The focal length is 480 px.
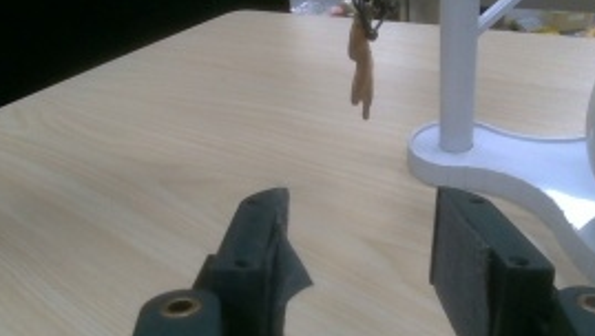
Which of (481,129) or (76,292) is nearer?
(76,292)

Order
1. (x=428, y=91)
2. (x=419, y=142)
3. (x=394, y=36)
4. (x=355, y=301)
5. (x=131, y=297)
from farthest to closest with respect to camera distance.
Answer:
(x=394, y=36) > (x=428, y=91) > (x=419, y=142) > (x=131, y=297) > (x=355, y=301)

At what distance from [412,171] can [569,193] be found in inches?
3.57

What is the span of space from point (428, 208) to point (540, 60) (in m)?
0.232

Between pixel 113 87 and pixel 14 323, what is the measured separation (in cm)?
30.9

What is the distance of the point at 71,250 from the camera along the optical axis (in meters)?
0.287

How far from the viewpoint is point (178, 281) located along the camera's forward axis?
0.251 meters

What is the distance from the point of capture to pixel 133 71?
0.537 meters

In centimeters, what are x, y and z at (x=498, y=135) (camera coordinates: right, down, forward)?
(12.5, -2.0, 29.3)

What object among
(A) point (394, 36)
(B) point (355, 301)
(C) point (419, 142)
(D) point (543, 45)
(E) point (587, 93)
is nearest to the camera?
(B) point (355, 301)

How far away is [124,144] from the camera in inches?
15.46

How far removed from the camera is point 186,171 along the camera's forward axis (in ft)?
1.129

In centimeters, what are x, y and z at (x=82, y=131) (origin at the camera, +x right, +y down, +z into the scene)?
(-18.5, -3.1, 42.4)

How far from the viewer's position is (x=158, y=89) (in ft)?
1.586

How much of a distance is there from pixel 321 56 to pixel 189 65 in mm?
144

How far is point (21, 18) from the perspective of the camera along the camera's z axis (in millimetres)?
892

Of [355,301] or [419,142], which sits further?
[419,142]

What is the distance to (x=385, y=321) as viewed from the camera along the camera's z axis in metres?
0.206

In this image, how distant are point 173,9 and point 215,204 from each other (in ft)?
3.065

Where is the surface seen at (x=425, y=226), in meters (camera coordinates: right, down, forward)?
(0.069, 0.032, 0.254)

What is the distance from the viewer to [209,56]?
1.795 ft

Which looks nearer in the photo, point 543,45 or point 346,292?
point 346,292

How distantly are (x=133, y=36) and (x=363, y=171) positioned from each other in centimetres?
90.1
